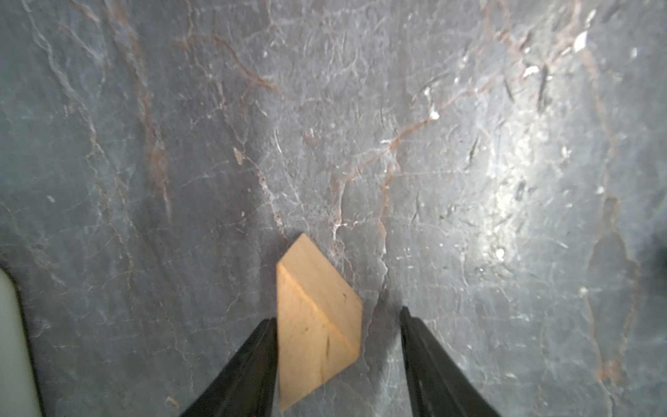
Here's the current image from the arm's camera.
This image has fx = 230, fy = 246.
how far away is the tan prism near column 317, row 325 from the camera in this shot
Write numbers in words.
eight centimetres
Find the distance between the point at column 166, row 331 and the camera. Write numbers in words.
twelve centimetres
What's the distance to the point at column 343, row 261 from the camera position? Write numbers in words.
ten centimetres
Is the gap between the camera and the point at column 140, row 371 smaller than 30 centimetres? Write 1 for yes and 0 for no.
1
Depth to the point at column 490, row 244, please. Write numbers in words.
nine centimetres
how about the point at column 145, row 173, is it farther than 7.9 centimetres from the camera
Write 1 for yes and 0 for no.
1
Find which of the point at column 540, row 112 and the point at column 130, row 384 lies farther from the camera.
the point at column 130, row 384
